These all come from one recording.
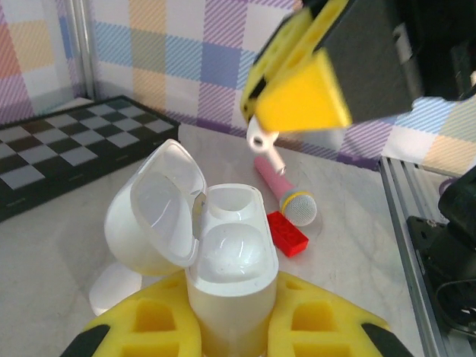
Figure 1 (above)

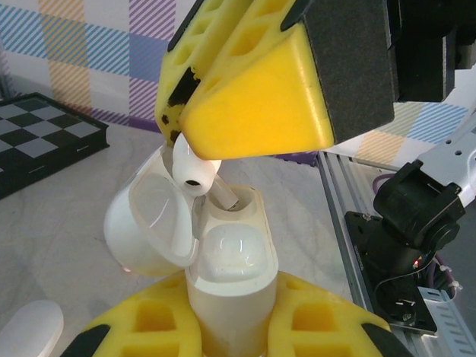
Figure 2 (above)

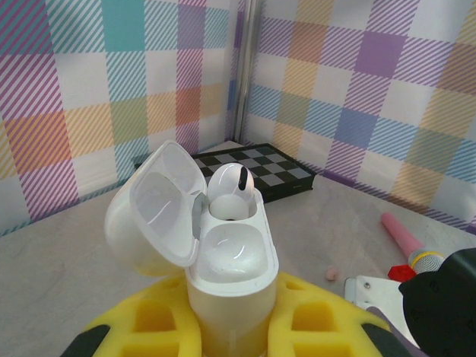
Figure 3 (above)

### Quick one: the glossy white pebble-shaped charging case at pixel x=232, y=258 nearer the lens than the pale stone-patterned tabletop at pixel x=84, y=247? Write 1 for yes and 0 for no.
1

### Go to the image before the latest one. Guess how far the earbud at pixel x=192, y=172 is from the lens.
The camera is 8.4 cm from the earbud at pixel x=192, y=172.

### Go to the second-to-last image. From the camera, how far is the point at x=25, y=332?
I'd estimate 24.4 cm.

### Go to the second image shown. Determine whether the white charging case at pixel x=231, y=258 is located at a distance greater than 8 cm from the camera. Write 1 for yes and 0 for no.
0

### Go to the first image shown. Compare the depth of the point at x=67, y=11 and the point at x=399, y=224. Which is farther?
The point at x=67, y=11, it's more distant.

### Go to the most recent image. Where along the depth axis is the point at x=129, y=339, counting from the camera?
It's about 6.0 cm away.

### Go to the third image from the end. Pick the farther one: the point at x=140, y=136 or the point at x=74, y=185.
The point at x=140, y=136, it's more distant.

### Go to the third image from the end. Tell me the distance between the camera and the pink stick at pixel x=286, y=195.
Somewhere near 43.8 cm.

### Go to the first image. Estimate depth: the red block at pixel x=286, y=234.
It's roughly 39.8 cm from the lens.

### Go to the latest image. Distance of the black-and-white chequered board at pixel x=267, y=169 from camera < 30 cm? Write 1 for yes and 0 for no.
0

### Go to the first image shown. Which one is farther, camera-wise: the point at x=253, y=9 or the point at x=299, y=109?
The more distant is the point at x=253, y=9.

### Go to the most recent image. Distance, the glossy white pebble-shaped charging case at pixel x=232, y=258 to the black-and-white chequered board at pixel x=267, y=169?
Around 60.3 cm.

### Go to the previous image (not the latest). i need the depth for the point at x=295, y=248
42.4 cm or so.

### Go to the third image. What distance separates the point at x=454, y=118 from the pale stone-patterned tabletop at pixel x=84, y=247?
They're about 75.9 cm apart.

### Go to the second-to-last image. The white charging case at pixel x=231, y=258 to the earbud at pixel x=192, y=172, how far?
The distance is about 2.8 cm.

